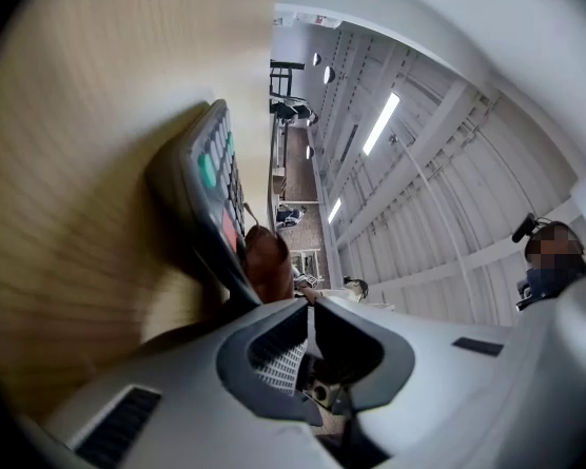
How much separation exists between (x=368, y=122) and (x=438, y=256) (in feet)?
9.895

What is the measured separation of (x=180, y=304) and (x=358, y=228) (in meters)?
4.074

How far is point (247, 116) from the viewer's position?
23.3 centimetres

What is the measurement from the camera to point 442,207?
5.260 feet

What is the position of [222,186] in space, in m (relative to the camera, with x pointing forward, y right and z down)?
(0.087, -0.041, -0.028)

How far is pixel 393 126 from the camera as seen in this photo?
2.201 m

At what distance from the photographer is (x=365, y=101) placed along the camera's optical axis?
262.9cm

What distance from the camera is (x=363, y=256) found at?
12.805ft

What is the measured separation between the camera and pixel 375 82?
2130mm

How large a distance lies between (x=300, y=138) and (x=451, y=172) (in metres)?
4.540

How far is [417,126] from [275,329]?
3.042 m

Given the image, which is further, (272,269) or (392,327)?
(272,269)

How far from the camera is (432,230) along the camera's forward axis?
181.7cm

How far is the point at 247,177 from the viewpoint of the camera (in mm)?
283

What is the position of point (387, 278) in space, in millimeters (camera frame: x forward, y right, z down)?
(2940, 1946, 969)

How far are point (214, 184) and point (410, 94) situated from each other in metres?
3.390

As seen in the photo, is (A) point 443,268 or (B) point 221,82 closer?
(B) point 221,82

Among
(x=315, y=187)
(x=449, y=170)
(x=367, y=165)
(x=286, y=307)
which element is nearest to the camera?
(x=286, y=307)

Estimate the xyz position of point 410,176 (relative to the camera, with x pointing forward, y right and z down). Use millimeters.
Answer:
(2048, 1897, -918)

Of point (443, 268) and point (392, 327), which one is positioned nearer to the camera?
point (392, 327)

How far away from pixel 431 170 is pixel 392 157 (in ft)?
2.920

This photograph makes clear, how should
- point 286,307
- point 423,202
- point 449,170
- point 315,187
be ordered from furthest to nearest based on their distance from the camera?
point 315,187
point 423,202
point 449,170
point 286,307

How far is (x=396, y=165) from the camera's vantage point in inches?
83.82
